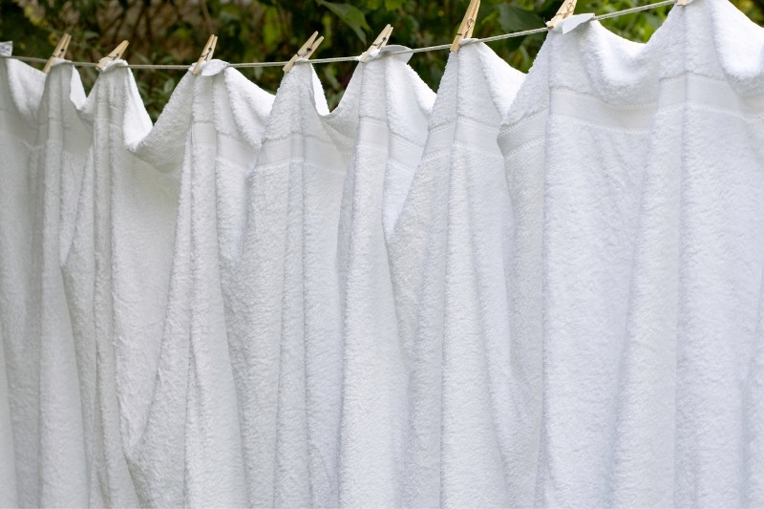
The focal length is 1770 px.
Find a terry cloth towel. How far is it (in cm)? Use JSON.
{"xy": [456, 291], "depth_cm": 336.1}
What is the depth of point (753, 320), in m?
3.030
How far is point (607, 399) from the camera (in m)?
3.199
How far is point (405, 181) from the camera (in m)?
3.534
